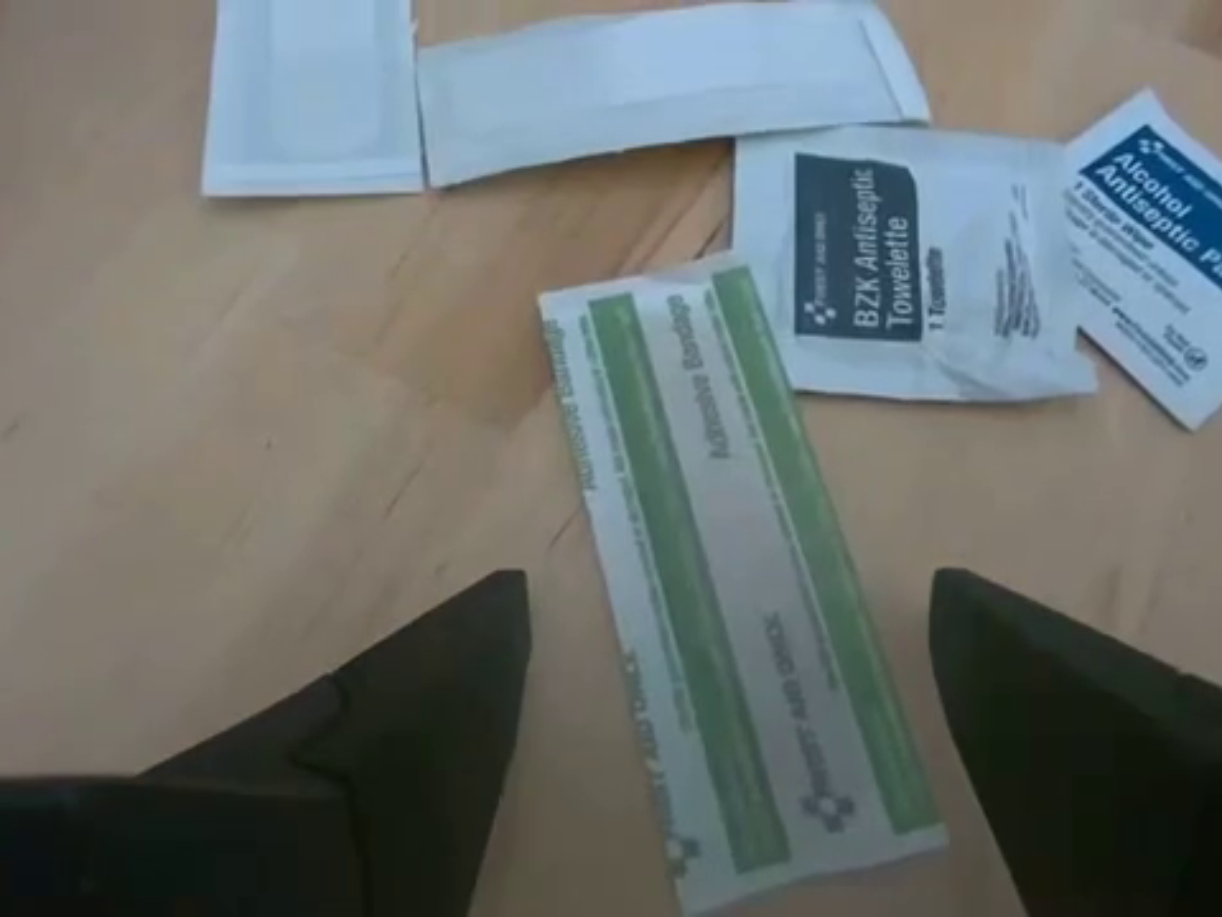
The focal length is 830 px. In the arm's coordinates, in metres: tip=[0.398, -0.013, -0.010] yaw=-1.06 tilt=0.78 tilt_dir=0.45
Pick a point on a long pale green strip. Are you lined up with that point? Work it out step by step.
Long pale green strip: pixel (757, 836)
Going straight down, the gripper lands at: (733, 607)
Offset right in the image ≈ 0.003 m
Offset up in the image ≈ -0.028 m
Image right, in the arm's axes = (cos(yaw), sin(yaw)) = (cos(-1.06), sin(-1.06)) = (0.489, -0.872)
Image up, in the arm's axes = (-sin(yaw), cos(yaw)) = (0.872, 0.489)
Move = offset right × image right + offset up × image up = 0.003 × (0.489, -0.872) + (-0.028) × (0.872, 0.489) = (-0.023, -0.016) m
New position = tip + move = (0.398, -0.013) + (-0.023, -0.016) = (0.375, -0.029) m
Length of the move = √((-0.023)² + (-0.016)²) = 0.028 m
Lined up (within 0.02 m)? 0.028 ≥ 0.02, so no
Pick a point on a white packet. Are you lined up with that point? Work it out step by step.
White packet: pixel (899, 227)
Going straight down, the gripper lands at: (733, 607)
Offset right in the image ≈ 0.030 m
Offset up in the image ≈ 0.064 m
Image right, in the arm's axes = (cos(yaw), sin(yaw)) = (cos(-1.06), sin(-1.06)) = (0.489, -0.872)
Image up, in the arm's axes = (-sin(yaw), cos(yaw)) = (0.872, 0.489)
Move = offset right × image right + offset up × image up = 0.030 × (0.489, -0.872) + 0.064 × (0.872, 0.489) = (0.070, 0.005) m
New position = tip + move = (0.398, -0.013) + (0.070, 0.005) = (0.468, -0.008) m
Length of the move = √(0.070² + 0.005²) = 0.070 m
Lined up (within 0.02 m)? 0.070 ≥ 0.02, so no
